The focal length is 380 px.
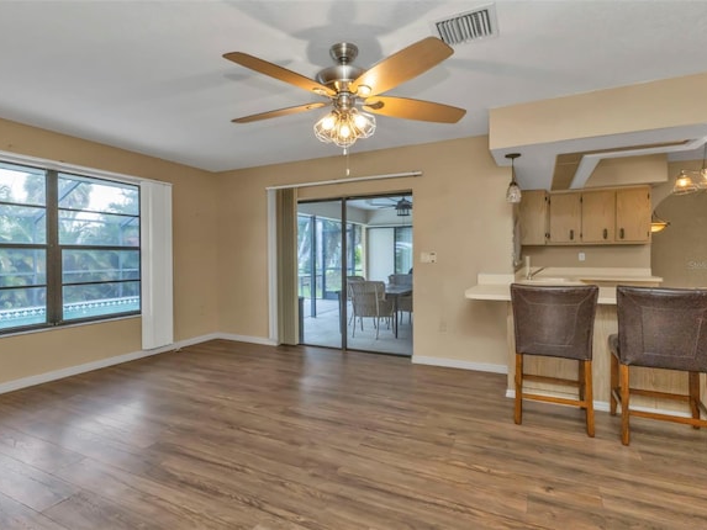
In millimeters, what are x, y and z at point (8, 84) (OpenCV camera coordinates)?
(-2621, -1371, 2755)

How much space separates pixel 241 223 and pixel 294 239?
37.5 inches

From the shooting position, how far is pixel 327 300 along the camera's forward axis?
5.52 metres

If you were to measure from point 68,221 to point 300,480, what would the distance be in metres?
3.86

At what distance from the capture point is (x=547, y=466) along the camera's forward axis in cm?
231

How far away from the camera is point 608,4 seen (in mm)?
2013

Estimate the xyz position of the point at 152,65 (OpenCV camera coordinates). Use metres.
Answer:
(-1.39, -1.37, 2.55)

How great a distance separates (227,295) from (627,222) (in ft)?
18.7

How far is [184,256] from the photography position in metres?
5.34

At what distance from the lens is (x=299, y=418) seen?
296cm

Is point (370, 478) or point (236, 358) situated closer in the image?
point (370, 478)

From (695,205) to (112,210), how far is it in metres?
7.81

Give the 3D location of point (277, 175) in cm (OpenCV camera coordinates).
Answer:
(-110, -128, 538)

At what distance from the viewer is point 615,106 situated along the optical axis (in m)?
2.95

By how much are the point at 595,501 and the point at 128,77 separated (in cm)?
394

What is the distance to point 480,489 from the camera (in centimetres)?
208

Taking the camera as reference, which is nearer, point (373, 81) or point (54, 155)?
point (373, 81)

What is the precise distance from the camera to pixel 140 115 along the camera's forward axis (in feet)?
11.2

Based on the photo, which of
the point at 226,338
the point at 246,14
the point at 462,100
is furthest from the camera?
the point at 226,338

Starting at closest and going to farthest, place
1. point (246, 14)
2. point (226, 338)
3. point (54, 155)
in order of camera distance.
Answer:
point (246, 14)
point (54, 155)
point (226, 338)

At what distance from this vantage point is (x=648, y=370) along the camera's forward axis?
9.78 ft

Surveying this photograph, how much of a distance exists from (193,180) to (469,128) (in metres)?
3.87
